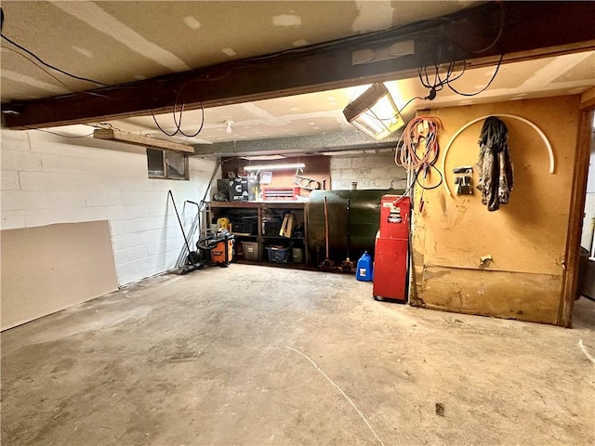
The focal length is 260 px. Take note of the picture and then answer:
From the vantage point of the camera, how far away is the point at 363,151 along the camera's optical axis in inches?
191

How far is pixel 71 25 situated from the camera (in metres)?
1.36

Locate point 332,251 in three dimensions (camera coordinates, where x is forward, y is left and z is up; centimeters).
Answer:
(475, -63, -51)

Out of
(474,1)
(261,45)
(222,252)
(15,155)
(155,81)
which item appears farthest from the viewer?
(222,252)

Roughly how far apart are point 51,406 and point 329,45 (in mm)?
2878

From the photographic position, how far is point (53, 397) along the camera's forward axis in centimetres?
181

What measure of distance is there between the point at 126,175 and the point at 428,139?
4.18 metres

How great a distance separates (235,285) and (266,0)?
3.50 metres

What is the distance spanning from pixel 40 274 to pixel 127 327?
1.31 m

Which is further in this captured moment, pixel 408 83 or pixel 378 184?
pixel 378 184

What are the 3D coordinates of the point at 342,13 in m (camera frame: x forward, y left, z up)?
(1.29, -0.22, 1.02)

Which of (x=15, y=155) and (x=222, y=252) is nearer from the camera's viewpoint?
(x=15, y=155)

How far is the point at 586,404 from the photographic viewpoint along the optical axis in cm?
169

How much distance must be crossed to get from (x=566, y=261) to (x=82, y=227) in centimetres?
555

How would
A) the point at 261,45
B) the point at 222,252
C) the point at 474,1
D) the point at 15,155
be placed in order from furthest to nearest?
the point at 222,252 > the point at 15,155 > the point at 261,45 > the point at 474,1

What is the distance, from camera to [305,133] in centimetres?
396

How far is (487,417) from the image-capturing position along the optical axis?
63.1 inches

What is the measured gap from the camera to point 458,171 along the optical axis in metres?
2.88

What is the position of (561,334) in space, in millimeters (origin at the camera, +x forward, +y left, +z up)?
(2535, -2527, -1065)

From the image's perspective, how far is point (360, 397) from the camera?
5.79 feet

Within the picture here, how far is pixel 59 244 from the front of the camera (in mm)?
3203

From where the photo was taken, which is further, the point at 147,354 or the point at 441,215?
the point at 441,215

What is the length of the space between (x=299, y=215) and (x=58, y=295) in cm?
386
